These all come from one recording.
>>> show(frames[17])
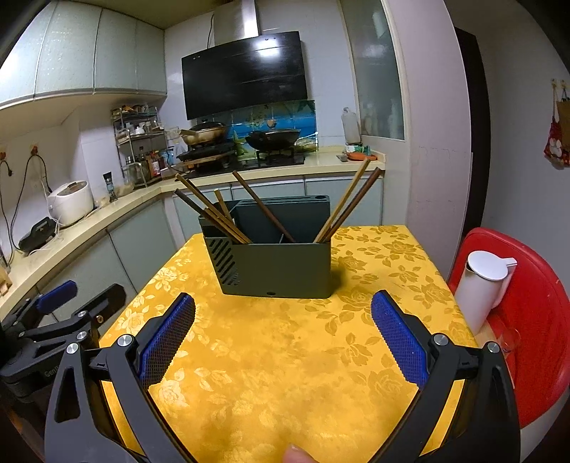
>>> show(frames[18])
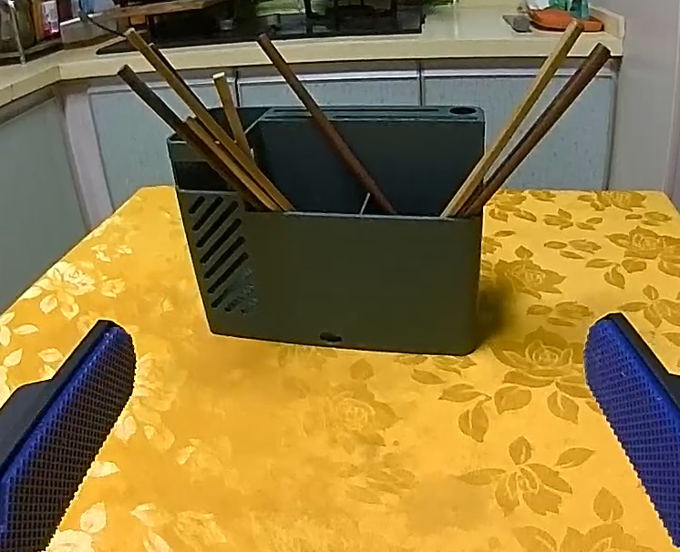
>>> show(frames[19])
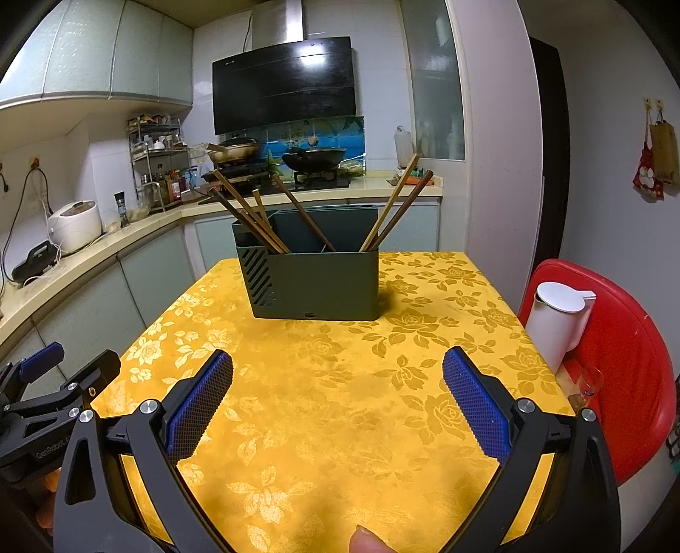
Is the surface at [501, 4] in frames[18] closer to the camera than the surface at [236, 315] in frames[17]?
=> no
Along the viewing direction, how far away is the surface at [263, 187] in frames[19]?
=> 123.7 cm
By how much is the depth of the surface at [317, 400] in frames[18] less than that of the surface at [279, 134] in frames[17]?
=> 69.3 cm
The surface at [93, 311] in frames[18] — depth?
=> 47.4 cm
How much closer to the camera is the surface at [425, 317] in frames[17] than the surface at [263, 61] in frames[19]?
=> 77.9 cm
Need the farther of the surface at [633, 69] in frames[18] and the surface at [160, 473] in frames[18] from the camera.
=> the surface at [633, 69] in frames[18]
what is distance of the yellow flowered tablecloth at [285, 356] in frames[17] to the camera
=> 27.1 cm
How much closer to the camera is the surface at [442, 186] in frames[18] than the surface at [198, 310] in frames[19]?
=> 7.9 cm
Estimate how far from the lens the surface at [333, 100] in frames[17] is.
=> 127.1 cm
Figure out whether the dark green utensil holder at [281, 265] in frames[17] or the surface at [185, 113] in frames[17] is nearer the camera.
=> the dark green utensil holder at [281, 265] in frames[17]
